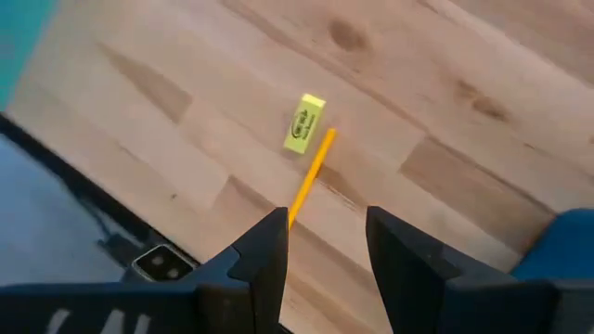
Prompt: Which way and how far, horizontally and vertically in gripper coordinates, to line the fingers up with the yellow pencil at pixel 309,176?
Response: left by 0.2in, down by 1.7in

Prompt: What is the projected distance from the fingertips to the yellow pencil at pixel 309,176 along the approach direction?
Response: ~5.8in

